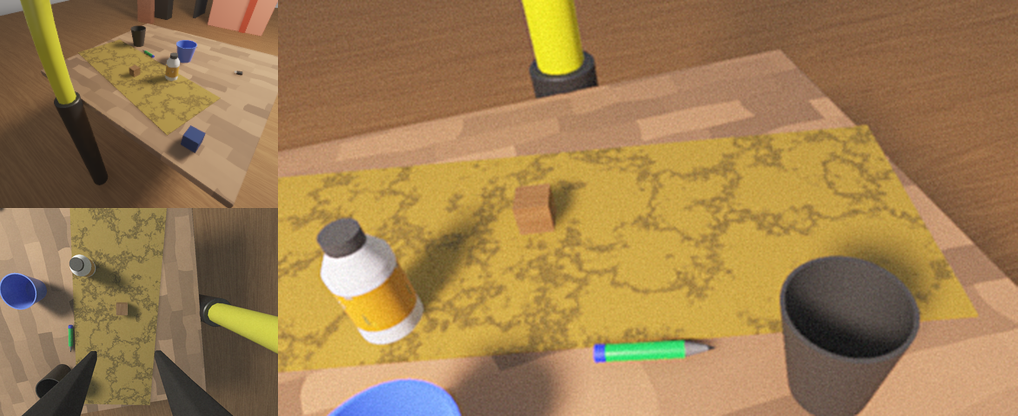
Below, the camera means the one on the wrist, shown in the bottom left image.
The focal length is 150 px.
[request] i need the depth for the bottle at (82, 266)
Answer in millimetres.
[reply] 317 mm
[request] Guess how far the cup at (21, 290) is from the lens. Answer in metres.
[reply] 0.393 m
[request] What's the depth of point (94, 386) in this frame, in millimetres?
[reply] 501 mm
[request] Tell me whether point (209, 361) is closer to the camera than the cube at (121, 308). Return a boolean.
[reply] False
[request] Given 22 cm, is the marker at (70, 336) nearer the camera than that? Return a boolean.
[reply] False
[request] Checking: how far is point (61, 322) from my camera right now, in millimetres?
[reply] 443 mm
